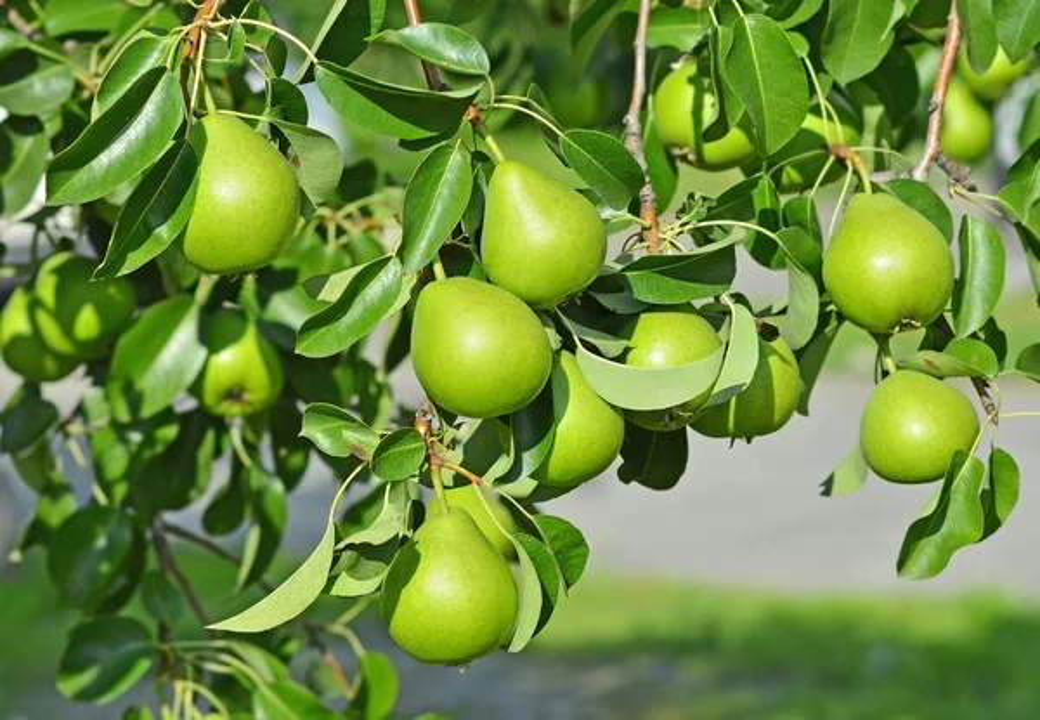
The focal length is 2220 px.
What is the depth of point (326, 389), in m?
1.63
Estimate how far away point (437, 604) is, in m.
1.09
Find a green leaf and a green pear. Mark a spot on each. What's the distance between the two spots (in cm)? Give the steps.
Green leaf: at (392, 104), depth: about 113.5 cm
Green pear: at (238, 198), depth: about 111.0 cm
Gap in the image plane: about 9.1 cm
Depth gap = 113.5 - 111.0 = 2.5 cm
Straight-line distance = sqrt(gap in the image plane^2 + depth gap^2) = sqrt(9.1^2 + 2.5^2) = 9.4 cm
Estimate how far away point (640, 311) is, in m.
1.19
